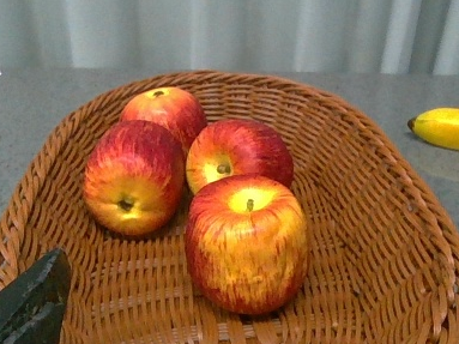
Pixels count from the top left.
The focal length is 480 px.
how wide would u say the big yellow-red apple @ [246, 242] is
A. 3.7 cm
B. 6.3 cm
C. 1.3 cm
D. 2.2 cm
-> B.
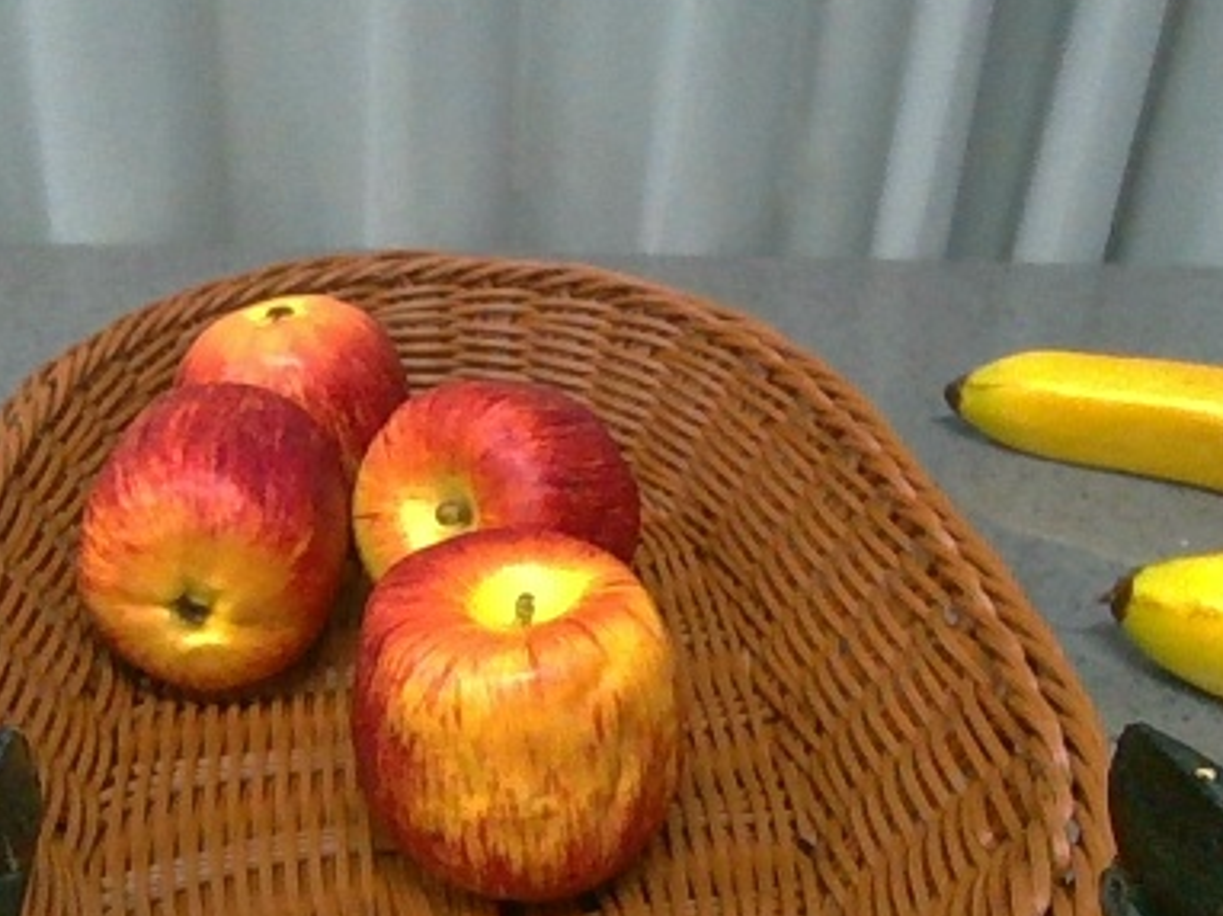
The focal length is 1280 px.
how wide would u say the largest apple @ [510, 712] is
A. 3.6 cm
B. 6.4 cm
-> B.
